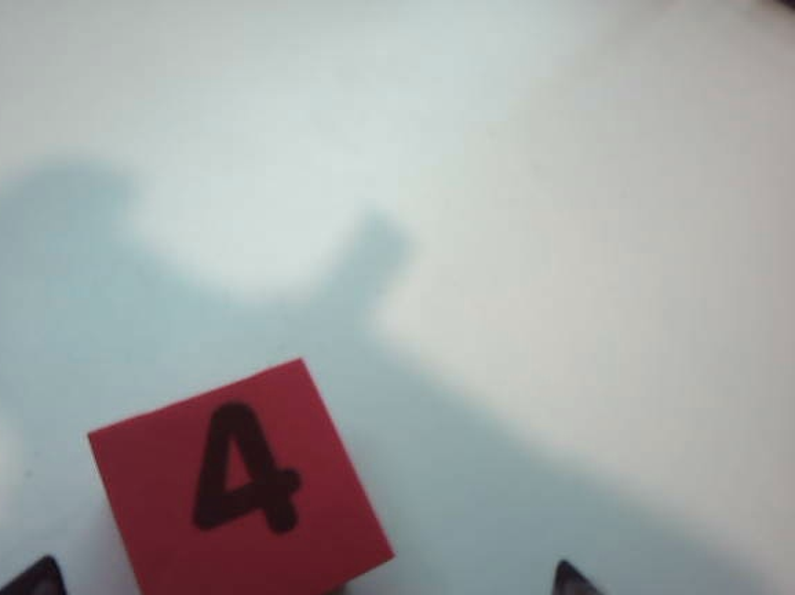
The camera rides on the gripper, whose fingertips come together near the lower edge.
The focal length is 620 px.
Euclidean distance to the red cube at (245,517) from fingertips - 3.9 centimetres
